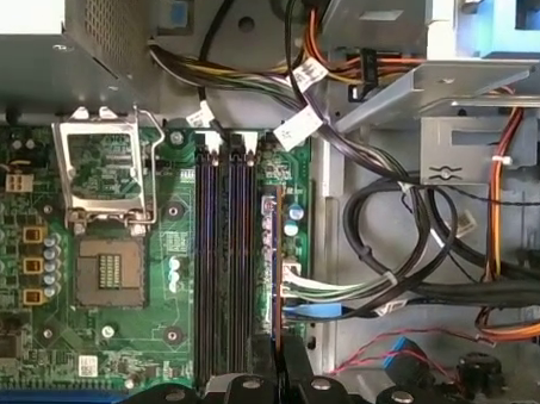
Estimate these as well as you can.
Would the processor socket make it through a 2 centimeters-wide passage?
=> No
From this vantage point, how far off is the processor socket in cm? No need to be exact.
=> 28
